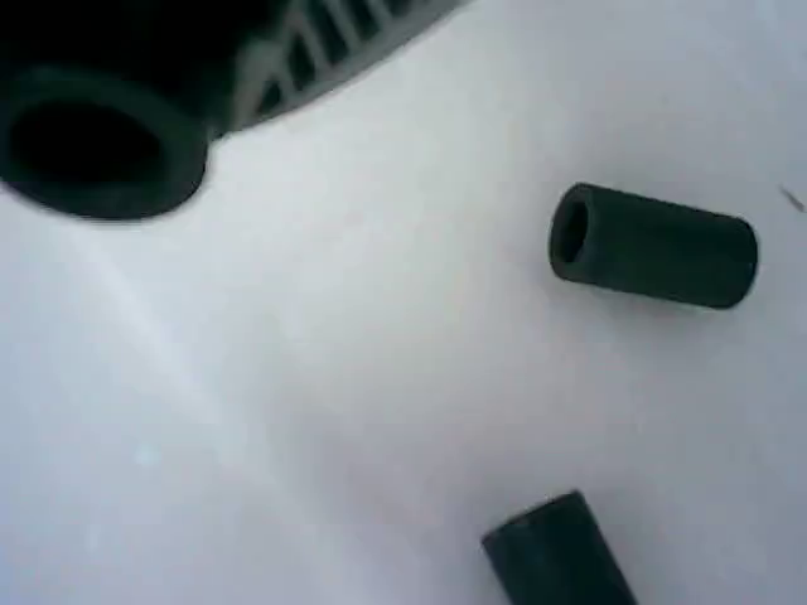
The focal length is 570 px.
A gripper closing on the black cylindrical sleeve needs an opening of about 0.7 inches.
